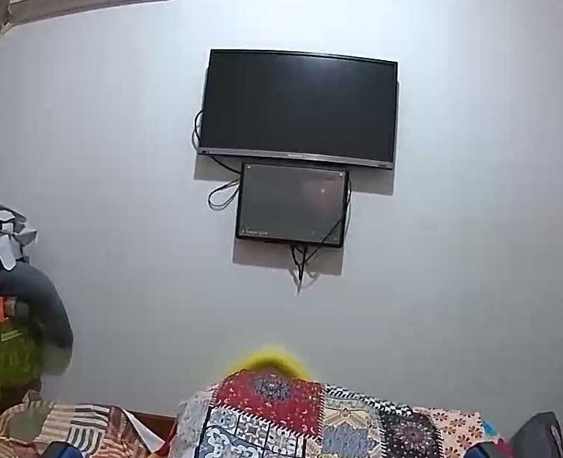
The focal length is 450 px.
How far is the TV @ (299,109) away from the spot at pixel (307,402) (m)?
=> 1.1
Depth reading at the TV @ (299,109) (m)?
=> 1.6
For this image, is the camera closer to the spot at pixel (490,190) or not, when compared with the spot at pixel (307,402)?
=> No
Say whether the spot at pixel (383,344) is located less than 2.3 metres from the camera that shot this.
=> Yes
What's the 3D distance the spot at pixel (509,201) to the spot at pixel (505,253) (m)?
=> 0.2
what is distance of the spot at pixel (505,253) to the camera
(Unit: m)
=> 1.6
